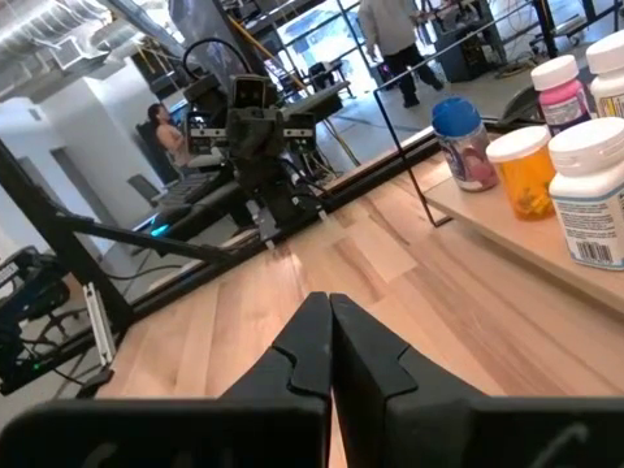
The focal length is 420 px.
How far is point (226, 303) from where the picture was taken? (Unit: centimeters)
=> Around 63.8 centimeters.
Point (488, 76) — depth? (Unit: centimeters)
=> Around 408.1 centimeters.
For point (577, 118) and point (605, 107), how much farther from the camera is the first? (Unit: centimeters)
=> Around 8.0 centimeters.
Work out how far point (549, 382) is from the camera's viewpoint. (Unit: centimeters)
=> Around 27.6 centimeters.
Give the depth of point (372, 165) relative to the camera. (Unit: centimeters)
=> Around 81.8 centimeters.
